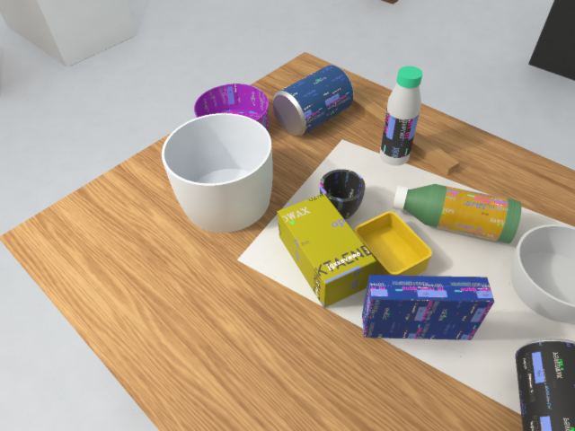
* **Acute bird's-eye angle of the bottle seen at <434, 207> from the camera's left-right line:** 19°
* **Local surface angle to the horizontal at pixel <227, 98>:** 85°
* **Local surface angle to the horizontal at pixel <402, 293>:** 0°
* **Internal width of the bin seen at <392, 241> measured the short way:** 0.055 m
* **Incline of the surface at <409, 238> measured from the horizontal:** 88°
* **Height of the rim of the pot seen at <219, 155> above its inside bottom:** 0.090 m
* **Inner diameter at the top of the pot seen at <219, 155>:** 0.128 m
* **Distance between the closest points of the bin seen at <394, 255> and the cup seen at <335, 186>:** 0.025 m
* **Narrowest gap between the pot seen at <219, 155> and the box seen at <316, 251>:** 0.034 m
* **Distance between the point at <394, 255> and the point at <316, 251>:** 0.111 m
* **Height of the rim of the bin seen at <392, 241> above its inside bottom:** 0.025 m
